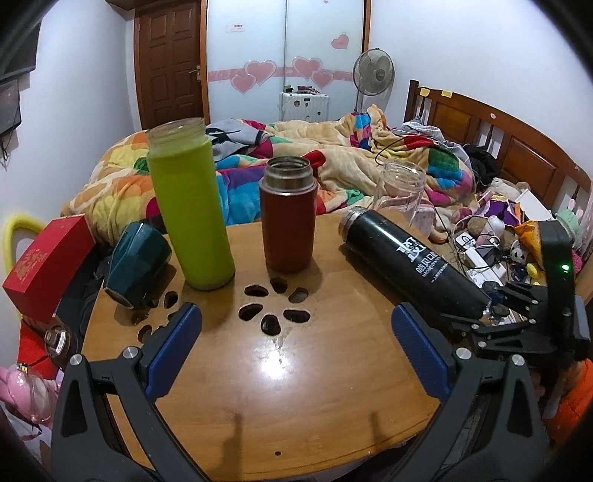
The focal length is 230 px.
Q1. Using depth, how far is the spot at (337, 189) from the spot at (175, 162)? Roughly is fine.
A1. About 520 mm.

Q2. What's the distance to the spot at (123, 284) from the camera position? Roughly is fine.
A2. About 189 mm.

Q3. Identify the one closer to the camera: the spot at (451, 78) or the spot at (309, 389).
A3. The spot at (309, 389).

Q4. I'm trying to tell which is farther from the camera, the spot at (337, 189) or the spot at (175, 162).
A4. The spot at (337, 189).

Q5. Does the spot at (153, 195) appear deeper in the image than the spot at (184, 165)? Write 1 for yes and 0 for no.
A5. 1

